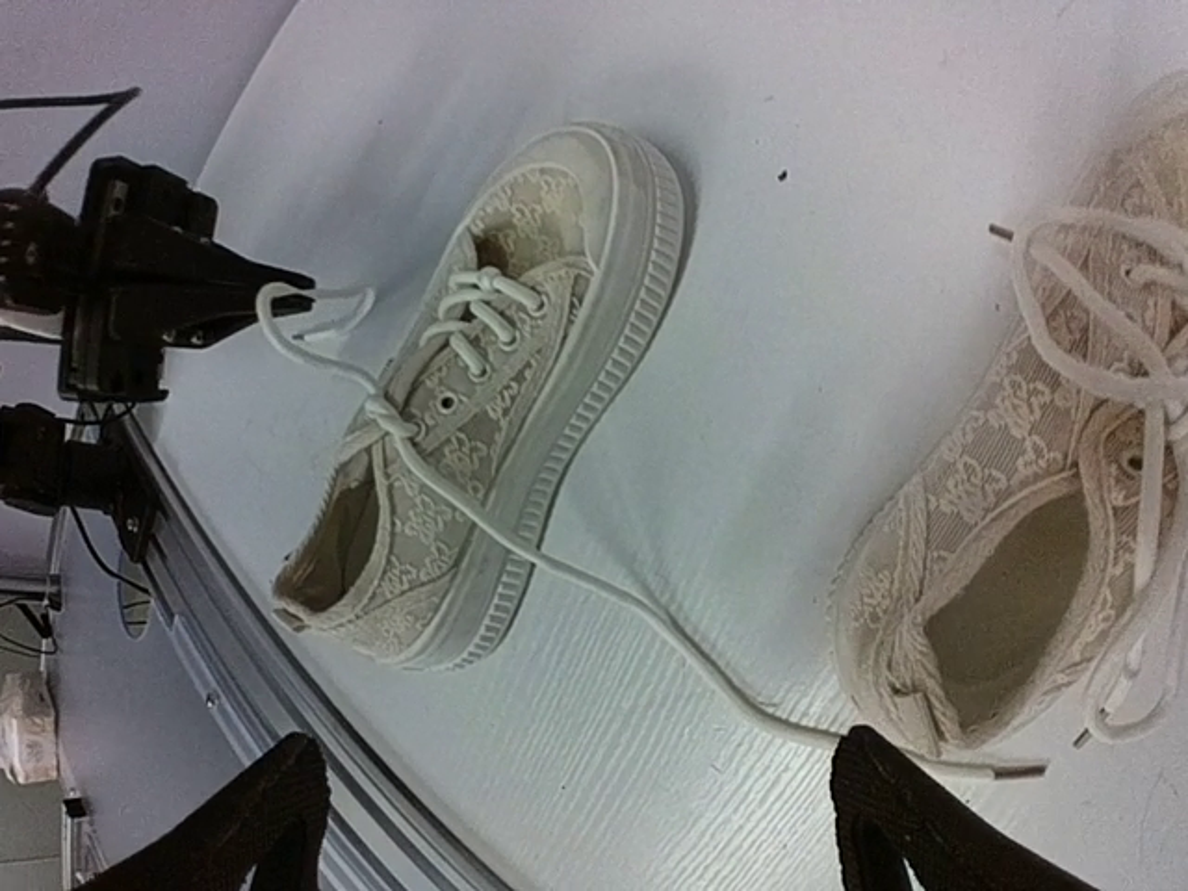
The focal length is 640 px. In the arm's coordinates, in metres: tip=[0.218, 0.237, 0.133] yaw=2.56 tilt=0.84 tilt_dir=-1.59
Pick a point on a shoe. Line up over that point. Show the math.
Shoe: pixel (550, 286)
Going straight down, the gripper lands at: (786, 663)
Error right in the image ≈ -0.064 m
Error up in the image ≈ 0.135 m
Image right, in the arm's axes = (cos(yaw), sin(yaw)) = (cos(2.56), sin(2.56)) = (-0.836, 0.549)
Image up, in the arm's axes = (-sin(yaw), cos(yaw)) = (-0.549, -0.836)
Move = error right * image right + error up * image up = -0.064 * (-0.836, 0.549) + 0.135 * (-0.549, -0.836) = (-0.021, -0.148) m
Target = tip + move = (0.218, 0.237) + (-0.021, -0.148) = (0.197, 0.089) m
Distance to move = sqrt((-0.021)^2 + (-0.148)^2) = 0.149 m
Lined up to begin with (within 0.02 m)? 0.149 >= 0.02, so no
